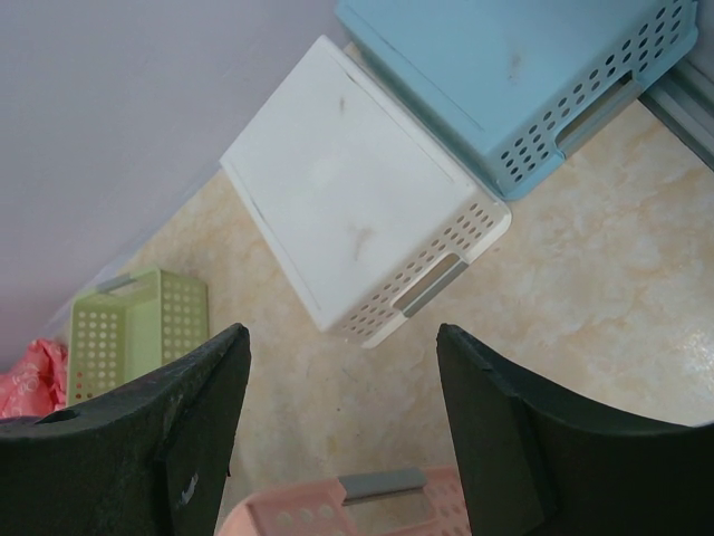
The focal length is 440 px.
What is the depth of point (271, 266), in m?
0.562
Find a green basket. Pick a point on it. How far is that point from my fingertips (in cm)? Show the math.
Where the fingertips would meet: pixel (345, 331), depth ≈ 14.9 cm
Green basket: pixel (142, 318), depth ≈ 66.2 cm
Forward = object depth - fingertip depth = 66.2 - 14.9 = 51.3 cm
Right of the fingertips ≈ -32.3 cm
Down from the fingertips ≈ 5.2 cm
Straight-line distance = √(forward² + right² + down²) = √(51.3² + (-32.3)² + 5.2²) = 60.8 cm
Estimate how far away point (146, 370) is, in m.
0.636
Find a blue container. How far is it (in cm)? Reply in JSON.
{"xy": [514, 80], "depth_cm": 34.8}
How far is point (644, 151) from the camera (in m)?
0.368
